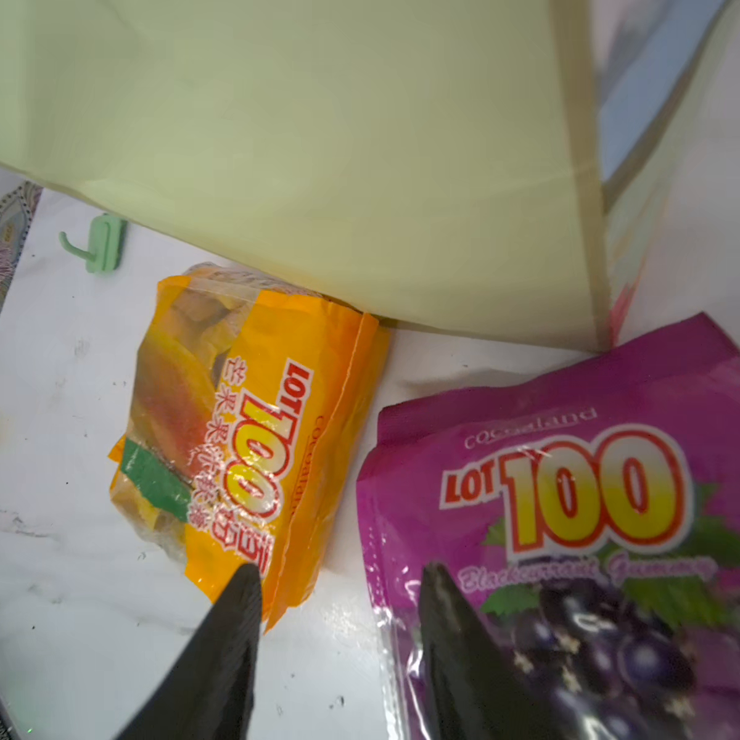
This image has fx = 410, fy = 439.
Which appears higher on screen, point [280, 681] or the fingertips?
the fingertips
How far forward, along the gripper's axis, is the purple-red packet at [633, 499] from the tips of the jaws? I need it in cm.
2
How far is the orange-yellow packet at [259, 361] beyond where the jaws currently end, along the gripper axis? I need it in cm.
9
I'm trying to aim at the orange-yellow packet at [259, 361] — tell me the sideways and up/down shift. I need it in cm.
left by 3, up by 1
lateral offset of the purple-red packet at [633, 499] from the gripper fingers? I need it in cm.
right by 8
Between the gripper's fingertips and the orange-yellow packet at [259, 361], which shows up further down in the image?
the gripper's fingertips
